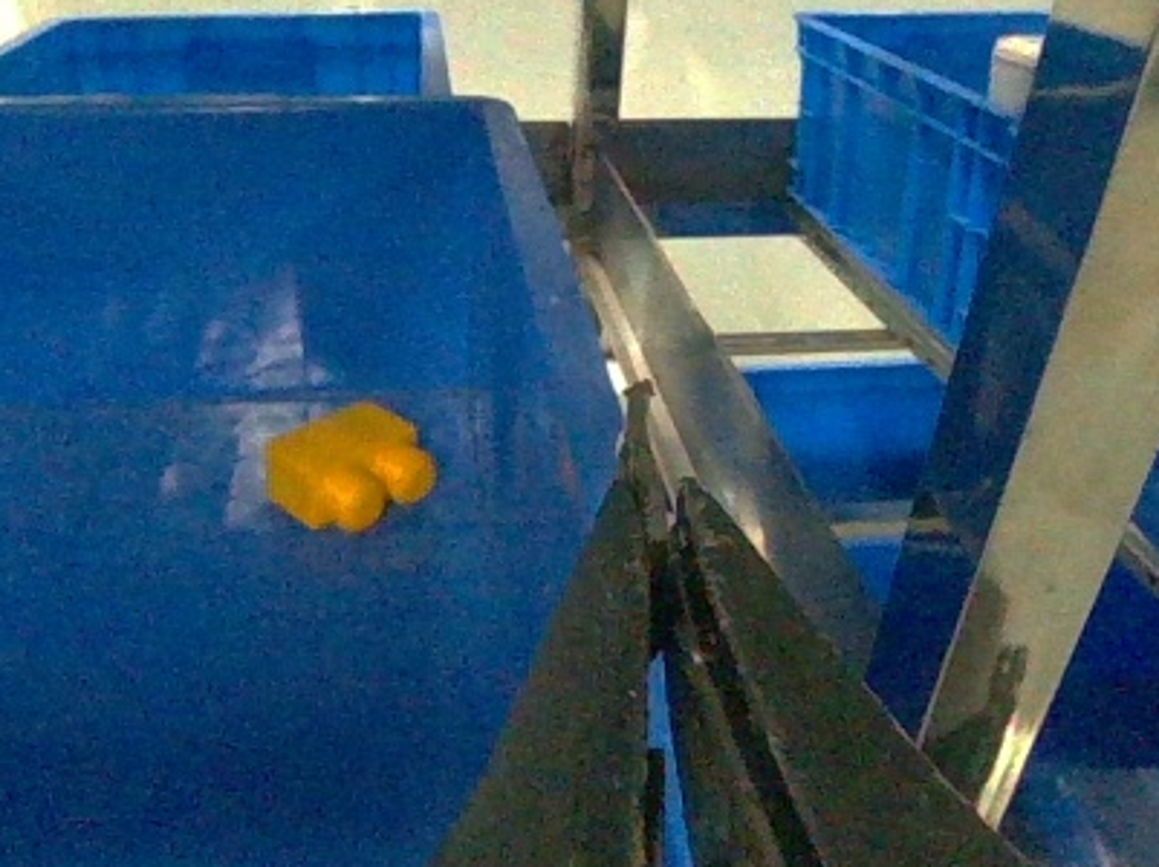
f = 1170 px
Query: What's the minimum gripper opening that fits around the orange-yellow block at column 356, row 458?
A. 44 millimeters
B. 73 millimeters
C. 27 millimeters
Result: B. 73 millimeters
Query: which of the deep blue bin at column 169, row 53 and the orange-yellow block at column 356, row 458 does the camera see from farther away
A. the orange-yellow block
B. the deep blue bin
Result: B. the deep blue bin
Query: What's the spatial distance between the orange-yellow block at column 356, row 458 and the deep blue bin at column 169, row 53?
A. 589 millimeters
B. 136 millimeters
C. 283 millimeters
Result: A. 589 millimeters
